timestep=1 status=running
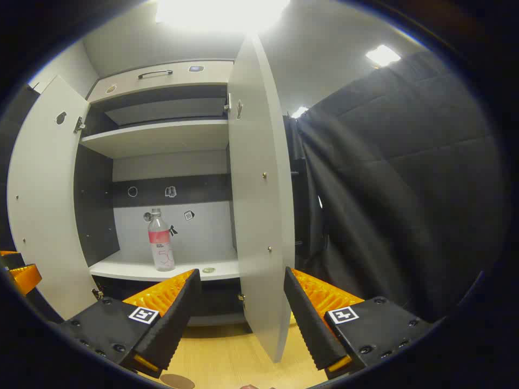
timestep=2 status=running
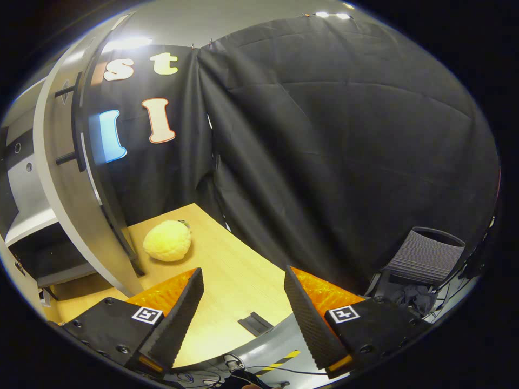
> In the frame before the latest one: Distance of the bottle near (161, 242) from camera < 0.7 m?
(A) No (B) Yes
B
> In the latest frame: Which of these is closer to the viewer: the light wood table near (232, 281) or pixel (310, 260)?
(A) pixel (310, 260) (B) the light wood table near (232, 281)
B
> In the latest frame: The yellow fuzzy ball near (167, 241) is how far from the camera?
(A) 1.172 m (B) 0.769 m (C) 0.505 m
C
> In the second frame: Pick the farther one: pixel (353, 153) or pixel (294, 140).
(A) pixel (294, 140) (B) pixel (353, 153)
A
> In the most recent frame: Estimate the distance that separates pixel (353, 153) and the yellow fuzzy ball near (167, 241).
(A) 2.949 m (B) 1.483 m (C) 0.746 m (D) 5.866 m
C
